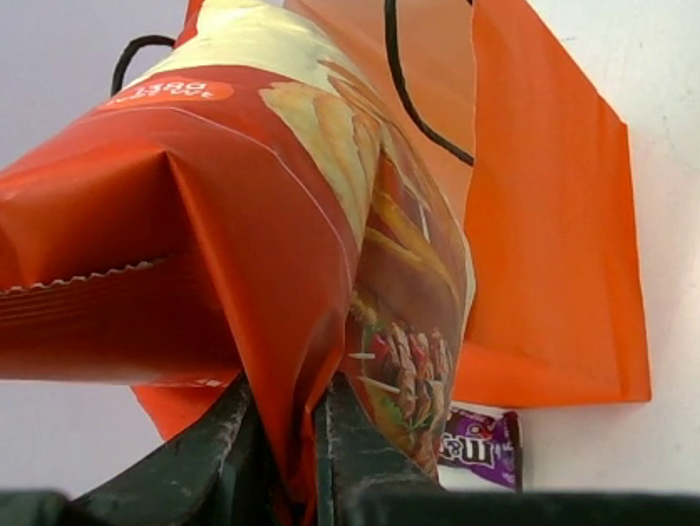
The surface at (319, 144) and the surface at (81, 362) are 68 mm apart.
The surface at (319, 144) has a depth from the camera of 146 mm.
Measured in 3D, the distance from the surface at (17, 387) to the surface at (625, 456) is 452 mm.
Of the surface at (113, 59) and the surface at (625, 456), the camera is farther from the surface at (113, 59).
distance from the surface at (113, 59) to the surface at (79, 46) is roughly 30 mm
